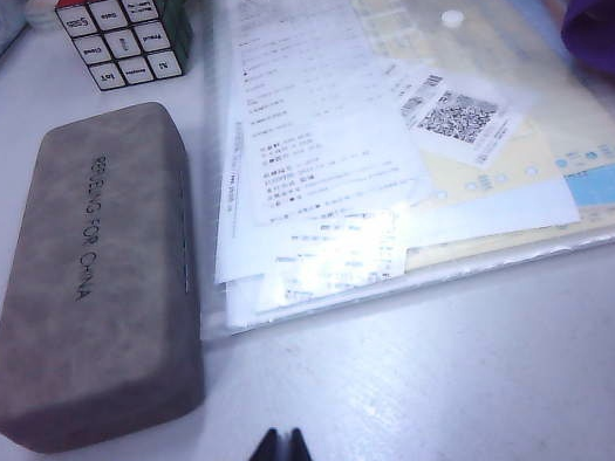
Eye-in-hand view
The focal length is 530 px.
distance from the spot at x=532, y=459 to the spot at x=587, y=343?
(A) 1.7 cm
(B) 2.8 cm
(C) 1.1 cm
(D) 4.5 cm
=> D
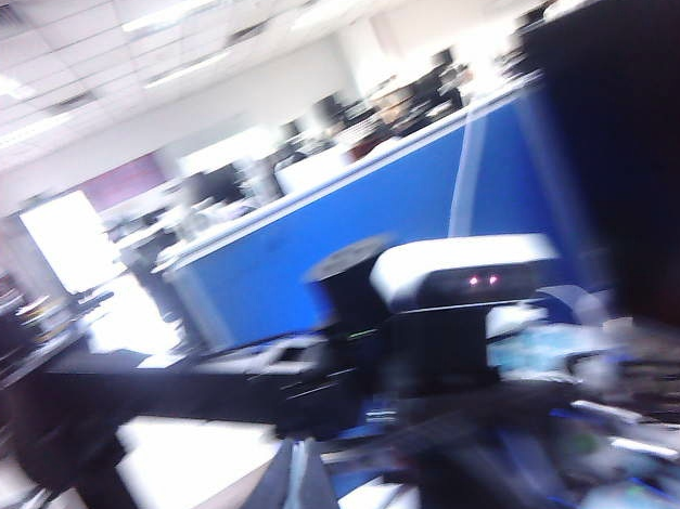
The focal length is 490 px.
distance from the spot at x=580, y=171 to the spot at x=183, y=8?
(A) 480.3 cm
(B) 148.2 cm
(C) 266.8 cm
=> A
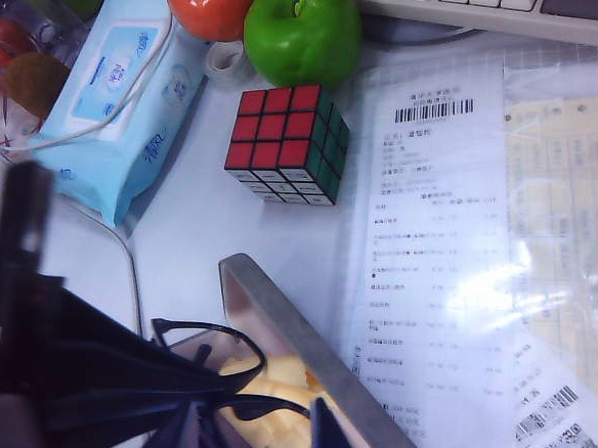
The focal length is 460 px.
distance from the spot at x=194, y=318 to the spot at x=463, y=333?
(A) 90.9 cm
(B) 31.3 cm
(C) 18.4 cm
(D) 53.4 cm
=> C
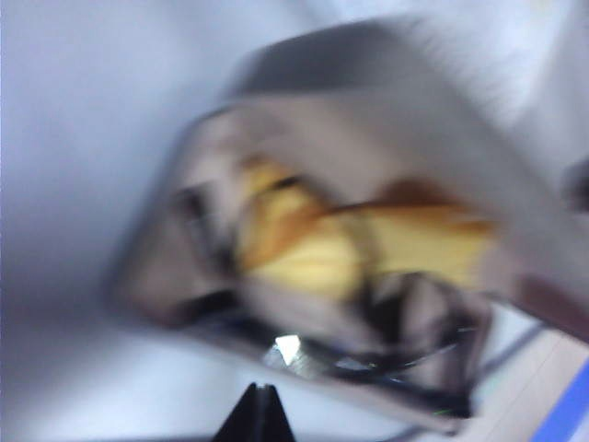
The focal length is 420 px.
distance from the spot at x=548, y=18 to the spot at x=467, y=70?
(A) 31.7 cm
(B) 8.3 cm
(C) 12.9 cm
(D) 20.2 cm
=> B
